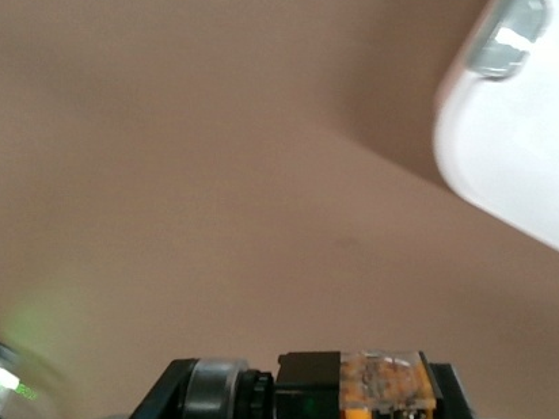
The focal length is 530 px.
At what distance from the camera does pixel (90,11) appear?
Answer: ~20.3 inches
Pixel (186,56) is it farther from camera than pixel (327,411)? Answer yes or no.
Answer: yes
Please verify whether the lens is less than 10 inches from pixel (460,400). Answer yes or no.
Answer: yes
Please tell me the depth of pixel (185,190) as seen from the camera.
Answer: ~22.6 inches
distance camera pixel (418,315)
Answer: ~24.0 inches
